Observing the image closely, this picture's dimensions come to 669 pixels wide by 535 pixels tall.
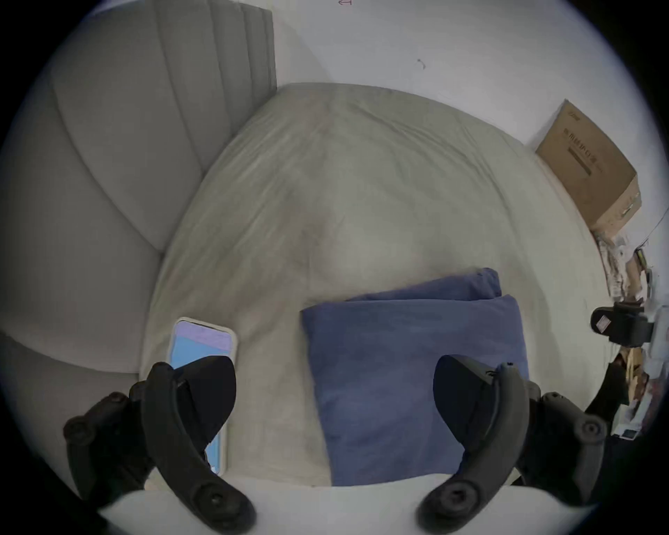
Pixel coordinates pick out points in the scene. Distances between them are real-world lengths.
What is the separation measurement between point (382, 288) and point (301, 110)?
47.3 cm

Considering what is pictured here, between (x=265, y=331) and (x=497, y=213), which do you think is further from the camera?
(x=497, y=213)

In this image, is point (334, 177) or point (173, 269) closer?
point (173, 269)

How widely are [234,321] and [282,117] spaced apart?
17.48 inches

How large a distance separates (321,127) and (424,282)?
0.35 meters

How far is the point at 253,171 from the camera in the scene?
0.868ft

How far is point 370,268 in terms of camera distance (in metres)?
0.20

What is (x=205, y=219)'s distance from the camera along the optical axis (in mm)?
221

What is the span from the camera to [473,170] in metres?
0.32

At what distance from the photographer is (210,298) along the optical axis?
0.599 feet

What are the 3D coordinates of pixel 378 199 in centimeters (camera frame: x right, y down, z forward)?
(5.8, -9.2, 24.8)

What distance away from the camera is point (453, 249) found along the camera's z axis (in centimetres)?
22.1

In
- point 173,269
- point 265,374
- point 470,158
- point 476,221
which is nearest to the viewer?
point 265,374

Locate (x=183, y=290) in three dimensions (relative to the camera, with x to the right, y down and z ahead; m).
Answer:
(-0.171, 0.025, 0.181)

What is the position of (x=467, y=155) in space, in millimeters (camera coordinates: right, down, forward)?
(309, -264, 346)

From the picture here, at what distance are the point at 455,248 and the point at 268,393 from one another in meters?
0.27

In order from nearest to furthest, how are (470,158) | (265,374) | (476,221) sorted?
1. (265,374)
2. (476,221)
3. (470,158)

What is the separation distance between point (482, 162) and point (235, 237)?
21.09 inches

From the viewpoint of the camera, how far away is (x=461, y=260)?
21.5cm

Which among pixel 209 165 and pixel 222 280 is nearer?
pixel 222 280

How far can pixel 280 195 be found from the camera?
0.796 feet

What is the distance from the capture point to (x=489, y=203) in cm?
27.4

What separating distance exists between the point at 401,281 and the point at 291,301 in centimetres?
11.3
